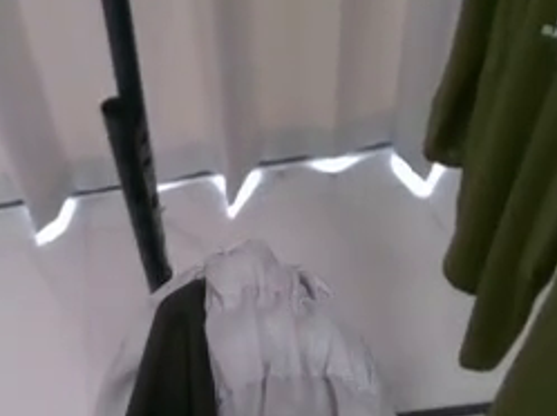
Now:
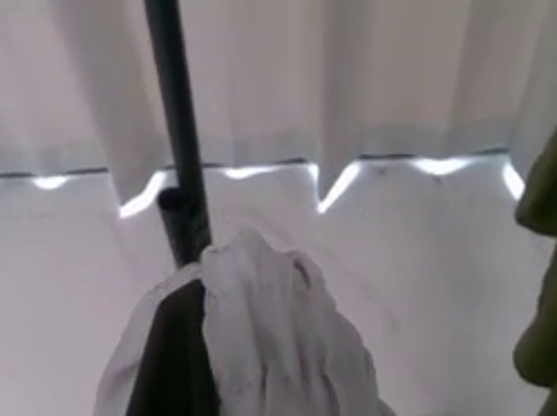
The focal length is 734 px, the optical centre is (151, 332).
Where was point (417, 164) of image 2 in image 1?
[312, 164]
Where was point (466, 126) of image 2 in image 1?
[351, 124]
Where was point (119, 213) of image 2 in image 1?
[36, 240]
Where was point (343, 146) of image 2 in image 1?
[243, 151]
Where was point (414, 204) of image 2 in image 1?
[316, 201]
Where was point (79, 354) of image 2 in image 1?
[13, 376]
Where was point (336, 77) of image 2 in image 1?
[229, 82]
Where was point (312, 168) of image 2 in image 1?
[217, 179]
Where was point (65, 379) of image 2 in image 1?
[2, 401]
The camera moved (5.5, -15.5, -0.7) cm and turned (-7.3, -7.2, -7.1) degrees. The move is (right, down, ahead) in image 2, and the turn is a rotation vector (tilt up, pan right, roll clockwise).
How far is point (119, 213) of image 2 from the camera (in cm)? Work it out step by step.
Match in image 1: (36, 240)
Lens distortion: small
With the camera's turn undone = (36, 240) rotated by (7.3, 7.2, 7.1) degrees = (146, 136)
Parallax in y = 136 - 213 = -77 px
Pixels from centre = 136 - 332 = -196 px
Depth = (focal length * move down - pixels from centre * move ahead) / parallax = (734 * (-15.5) - (-196) * (-0.7)) / (-77) = (-11377 - 137.2) / (-77) = -11514.2 / (-77) = 149.5 cm
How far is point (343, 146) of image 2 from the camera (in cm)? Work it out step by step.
Match in image 1: (243, 151)
Lens distortion: small
With the camera's turn undone = (243, 151) rotated by (7.3, 7.2, 7.1) degrees = (374, 62)
Parallax in y = 62 - 146 = -84 px
Pixels from centre = 62 - 332 = -270 px
Depth = (focal length * move down - pixels from centre * move ahead) / parallax = (734 * (-15.5) - (-270) * (-0.7)) / (-84) = (-11377 - 189) / (-84) = -11566 / (-84) = 137.7 cm
